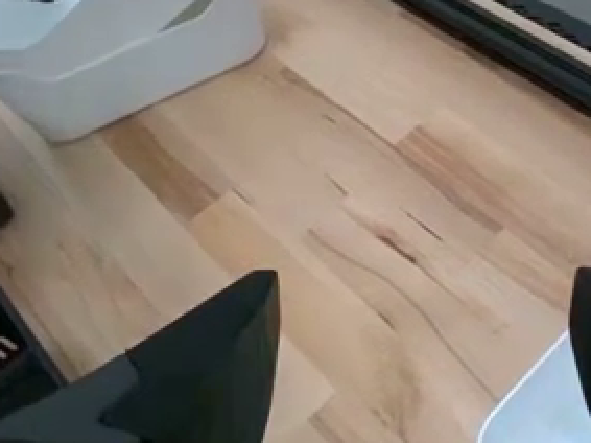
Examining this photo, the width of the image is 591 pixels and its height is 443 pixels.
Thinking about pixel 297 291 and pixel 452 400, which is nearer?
pixel 452 400

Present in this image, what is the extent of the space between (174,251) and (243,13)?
173 millimetres

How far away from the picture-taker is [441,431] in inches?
13.16

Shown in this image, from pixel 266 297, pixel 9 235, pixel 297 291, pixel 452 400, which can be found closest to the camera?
pixel 266 297

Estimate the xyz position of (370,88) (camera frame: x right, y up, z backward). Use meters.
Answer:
(0.053, 0.091, -0.463)

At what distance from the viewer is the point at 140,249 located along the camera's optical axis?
43.9cm

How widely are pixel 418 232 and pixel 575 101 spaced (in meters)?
0.14

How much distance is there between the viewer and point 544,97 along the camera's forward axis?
1.392ft

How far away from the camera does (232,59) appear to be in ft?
1.64

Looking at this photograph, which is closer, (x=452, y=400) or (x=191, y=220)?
(x=452, y=400)

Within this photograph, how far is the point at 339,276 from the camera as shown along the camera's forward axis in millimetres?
393

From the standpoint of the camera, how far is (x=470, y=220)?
39.1 cm

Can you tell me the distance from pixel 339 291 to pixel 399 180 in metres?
0.08

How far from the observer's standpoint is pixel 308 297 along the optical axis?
1.283ft

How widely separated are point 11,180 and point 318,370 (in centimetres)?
27.0

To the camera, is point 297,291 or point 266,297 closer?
point 266,297

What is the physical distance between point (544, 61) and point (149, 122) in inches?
10.89

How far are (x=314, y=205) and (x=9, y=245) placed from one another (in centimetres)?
20.3

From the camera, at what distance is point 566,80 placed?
0.41 meters

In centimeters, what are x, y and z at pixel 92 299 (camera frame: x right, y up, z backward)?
(-11.9, -4.6, -42.7)

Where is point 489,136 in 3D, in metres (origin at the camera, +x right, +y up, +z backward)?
(0.124, 0.054, -0.419)

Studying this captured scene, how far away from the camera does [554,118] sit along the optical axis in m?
0.41

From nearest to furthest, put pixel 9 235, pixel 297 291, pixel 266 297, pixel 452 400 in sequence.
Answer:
1. pixel 266 297
2. pixel 452 400
3. pixel 297 291
4. pixel 9 235
